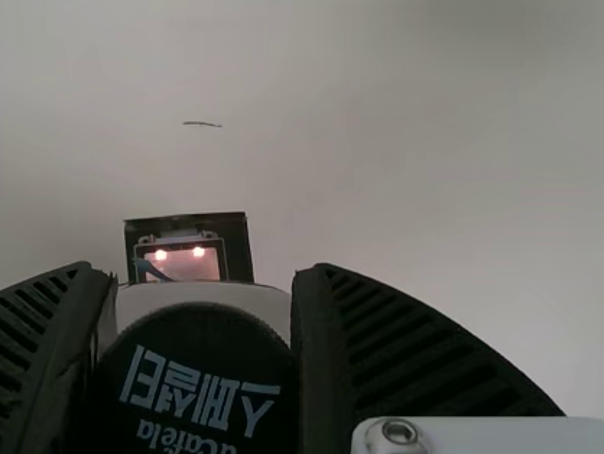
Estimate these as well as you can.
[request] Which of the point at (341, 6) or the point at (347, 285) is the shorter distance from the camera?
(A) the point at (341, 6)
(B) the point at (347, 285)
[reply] (B)
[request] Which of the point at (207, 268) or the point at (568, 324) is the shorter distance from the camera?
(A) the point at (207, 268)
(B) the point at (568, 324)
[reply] (A)
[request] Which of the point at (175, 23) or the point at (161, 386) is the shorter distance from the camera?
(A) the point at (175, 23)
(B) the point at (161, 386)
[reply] (B)
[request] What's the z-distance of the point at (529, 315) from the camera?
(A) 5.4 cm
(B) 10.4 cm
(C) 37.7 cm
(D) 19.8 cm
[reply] (C)
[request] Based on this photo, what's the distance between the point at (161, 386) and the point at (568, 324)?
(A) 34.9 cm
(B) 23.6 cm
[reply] (A)
